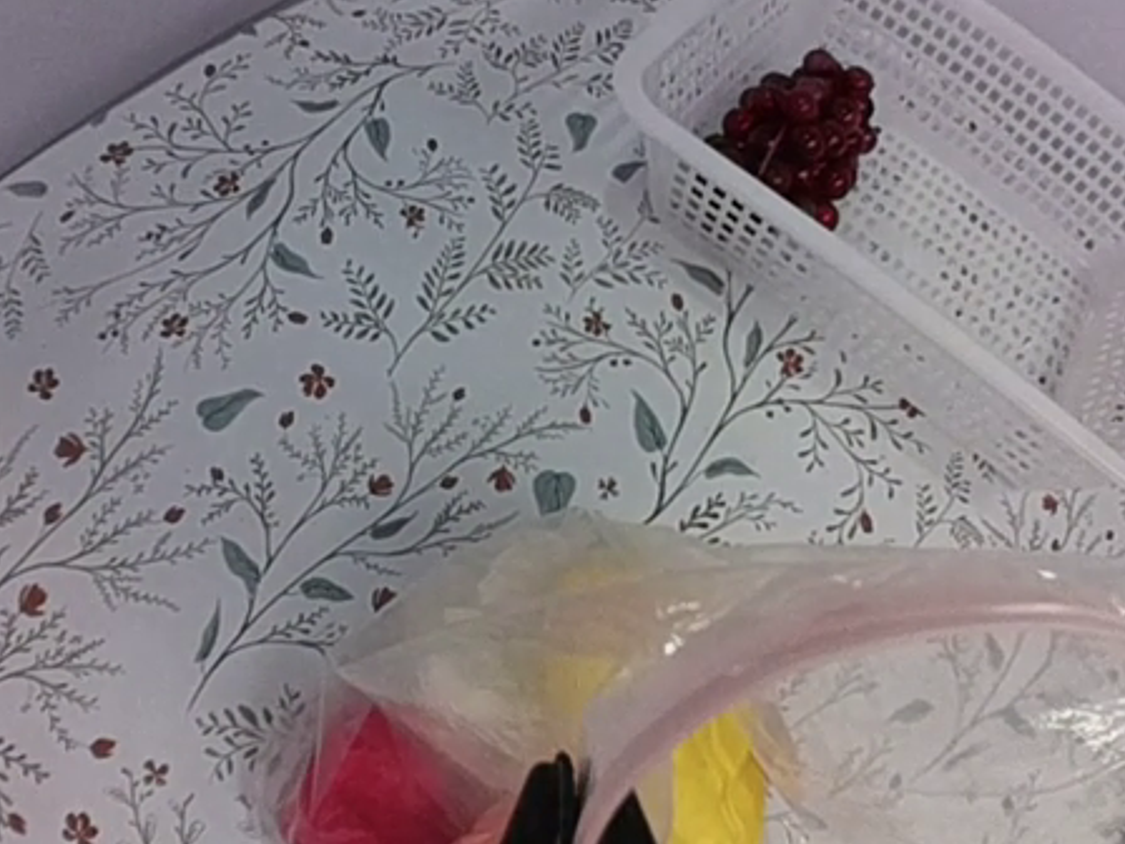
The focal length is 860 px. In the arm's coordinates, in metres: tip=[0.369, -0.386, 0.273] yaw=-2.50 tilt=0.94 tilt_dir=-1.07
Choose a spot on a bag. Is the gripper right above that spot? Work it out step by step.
Bag: at (1003, 830)
Where the gripper would land: (466, 779)
Offset right in the image ≈ 0.260 m
Offset up in the image ≈ -0.042 m
Image right, in the arm's axes = (cos(yaw), sin(yaw)) = (cos(-2.50), sin(-2.50)) = (-0.801, -0.598)
Image up, in the arm's axes = (-sin(yaw), cos(yaw)) = (0.598, -0.801)
Move = offset right × image right + offset up × image up = 0.260 × (-0.801, -0.598) + (-0.042) × (0.598, -0.801) = (-0.233, -0.122) m
New position = tip + move = (0.369, -0.386) + (-0.233, -0.122) = (0.136, -0.508) m
Distance to move = √((-0.233)² + (-0.122)²) = 0.263 m
Lined up (within 0.02 m)? 0.263 ≥ 0.02, so no
